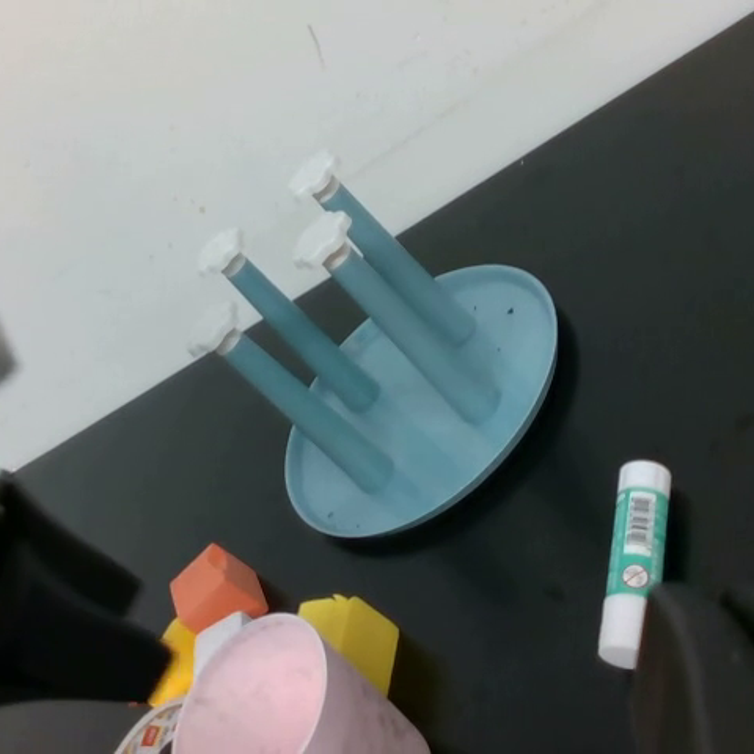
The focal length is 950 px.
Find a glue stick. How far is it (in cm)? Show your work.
Position in the image: (643, 479)
Edge pixels: (623, 668), (648, 462)
Size in pixels = √((648 − 623)² + (668 − 462)²) = 208 px
Physical size ≈ 8.0 cm
Distance from the camera = focal length × physical size / size in pixels = 950 × 8.0 / 208 = 36.5 cm
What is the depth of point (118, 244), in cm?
68.0
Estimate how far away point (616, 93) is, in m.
0.562
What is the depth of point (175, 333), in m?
0.740
